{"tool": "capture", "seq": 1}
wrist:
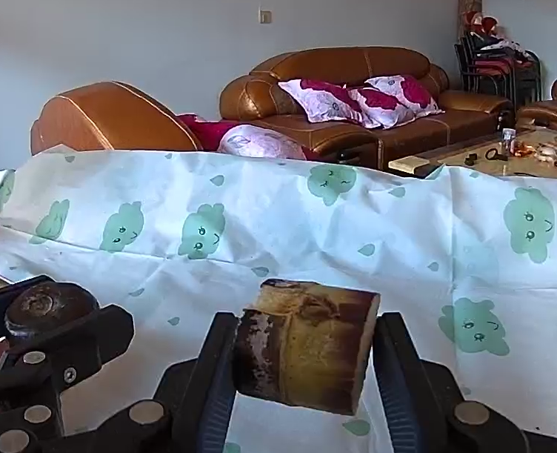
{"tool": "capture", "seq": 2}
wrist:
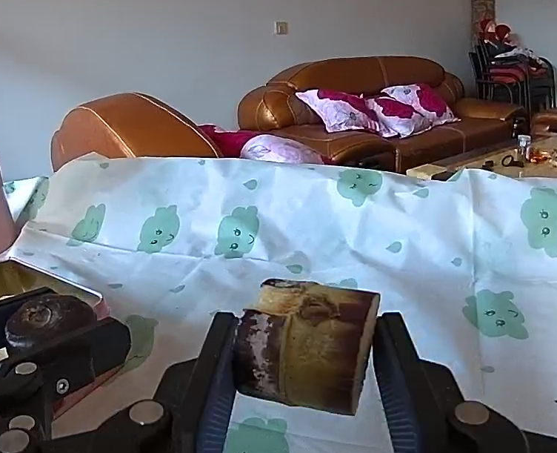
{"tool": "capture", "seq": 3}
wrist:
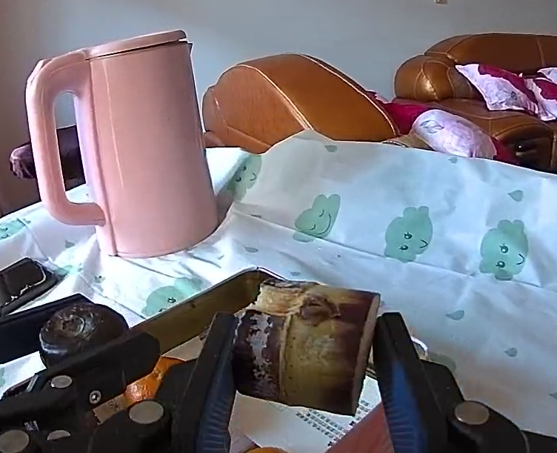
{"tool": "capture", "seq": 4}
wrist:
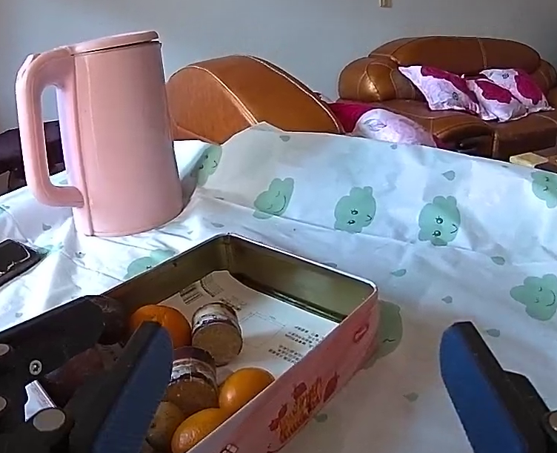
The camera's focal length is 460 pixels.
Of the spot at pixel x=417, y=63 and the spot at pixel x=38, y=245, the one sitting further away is the spot at pixel x=417, y=63.
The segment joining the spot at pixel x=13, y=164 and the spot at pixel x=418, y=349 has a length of 6.1 feet.
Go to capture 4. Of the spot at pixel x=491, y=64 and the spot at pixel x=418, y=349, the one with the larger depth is the spot at pixel x=491, y=64.
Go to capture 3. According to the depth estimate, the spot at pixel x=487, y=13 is 9.0 feet from the camera.
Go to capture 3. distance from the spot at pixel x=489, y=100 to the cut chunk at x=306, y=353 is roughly 8.1 feet
